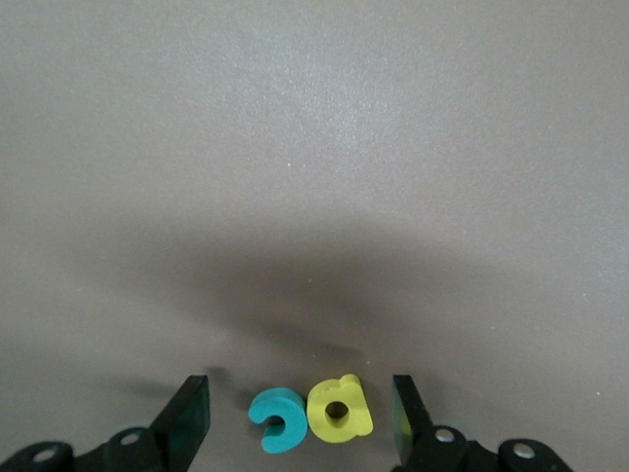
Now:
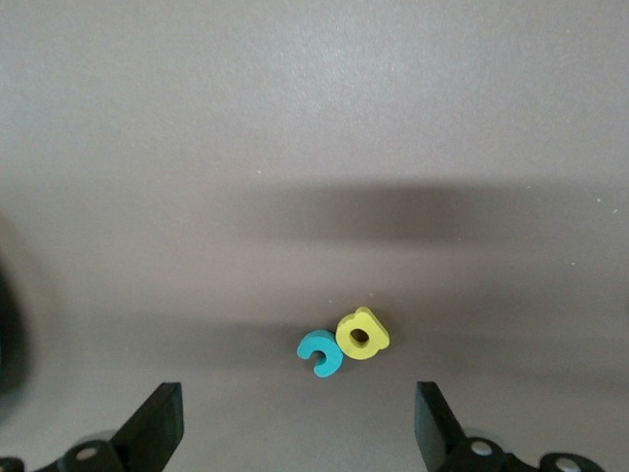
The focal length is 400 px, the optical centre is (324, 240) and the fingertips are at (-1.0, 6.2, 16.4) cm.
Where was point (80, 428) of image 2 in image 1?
out of view
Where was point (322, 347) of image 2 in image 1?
[284, 413]
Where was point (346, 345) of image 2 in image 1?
[318, 418]
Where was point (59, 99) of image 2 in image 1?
out of view
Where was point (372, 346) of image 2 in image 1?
[350, 428]
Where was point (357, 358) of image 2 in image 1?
[324, 439]
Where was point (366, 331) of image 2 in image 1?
[348, 408]
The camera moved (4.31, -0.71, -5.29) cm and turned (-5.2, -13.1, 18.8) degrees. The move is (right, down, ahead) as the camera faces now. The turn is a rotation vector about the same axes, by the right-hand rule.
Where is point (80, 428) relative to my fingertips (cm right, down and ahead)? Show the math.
In image 1: out of view, so can't triangulate
Estimated depth ≈ 26.5 cm
Right of the camera ≈ -16.4 cm
Down from the camera ≈ 12.6 cm
From the fingertips = (right, down, depth) - fingertips = (-16.4, 12.6, 26.5) - (-1.0, 6.2, 16.4) = (-15.4, 6.4, 10.1) cm
Would closing now pinch that exact spot? no
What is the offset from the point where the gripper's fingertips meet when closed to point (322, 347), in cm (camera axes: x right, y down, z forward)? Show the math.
In image 1: (284, 413)
Lens distortion: small
Corrected for the turn = (284, 413) rotated by (5.2, 13.1, -18.8) degrees = (426, 363)
Shift in x = 426 - 322 = 104 px
Pixels from centre = 426 - 324 = 102 px
Depth = (focal length × move right - pixels from centre × move ahead) / shift = (400 × 4.31 - 102 × (-5.29)) / 104 = (1724 - (-539.58)) / 104 = 2263.58 / 104 = 21.8 cm
Right of the camera = (x - centre x) × depth / focal length = (322 - 324) × 21.8 / 400 = -0.1 cm
Down from the camera = (y - centre y) × depth / focal length = (347 - 240) × 21.8 / 400 = 5.8 cm
From the fingertips = (right, down, depth) - fingertips = (-0.1, 5.8, 21.8) - (-1.0, 6.2, 16.4) = (0.9, -0.4, 5.4) cm
Would closing now pinch that exact spot? no
